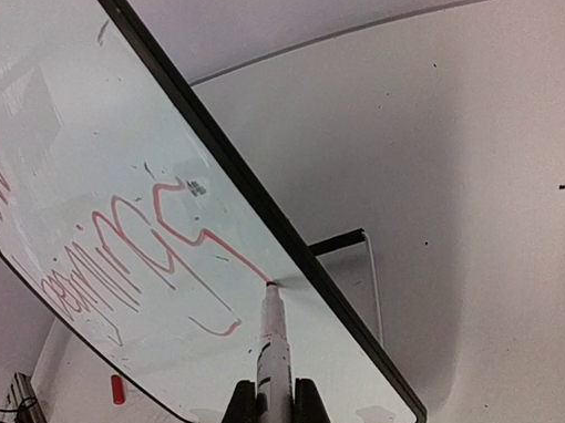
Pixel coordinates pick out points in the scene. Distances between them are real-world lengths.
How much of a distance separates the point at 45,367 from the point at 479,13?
880mm

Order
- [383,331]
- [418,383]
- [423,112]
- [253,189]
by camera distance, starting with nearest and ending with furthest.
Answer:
[253,189] < [418,383] < [383,331] < [423,112]

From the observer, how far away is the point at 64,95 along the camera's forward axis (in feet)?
0.38

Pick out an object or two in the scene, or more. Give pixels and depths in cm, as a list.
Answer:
- marker (274, 356): 10.4 cm
- lettering (120, 256): 16.3 cm

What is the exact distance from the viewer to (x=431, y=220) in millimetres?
275

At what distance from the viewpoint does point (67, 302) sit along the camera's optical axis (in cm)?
21.7

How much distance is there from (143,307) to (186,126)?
0.11 metres

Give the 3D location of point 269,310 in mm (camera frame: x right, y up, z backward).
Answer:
(-4, -34, -128)

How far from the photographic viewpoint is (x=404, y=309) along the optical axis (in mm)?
254

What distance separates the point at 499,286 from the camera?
217mm

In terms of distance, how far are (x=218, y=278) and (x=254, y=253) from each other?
0.081 ft

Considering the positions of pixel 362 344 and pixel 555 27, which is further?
pixel 555 27

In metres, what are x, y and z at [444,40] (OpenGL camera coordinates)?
(0.175, 0.182, -0.356)

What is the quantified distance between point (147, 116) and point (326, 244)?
21.9cm

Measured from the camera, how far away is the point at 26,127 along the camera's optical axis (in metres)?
0.13

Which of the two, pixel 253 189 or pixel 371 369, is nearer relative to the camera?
pixel 253 189

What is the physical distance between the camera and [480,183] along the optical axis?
26.2cm

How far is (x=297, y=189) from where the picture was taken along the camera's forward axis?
1.275 feet
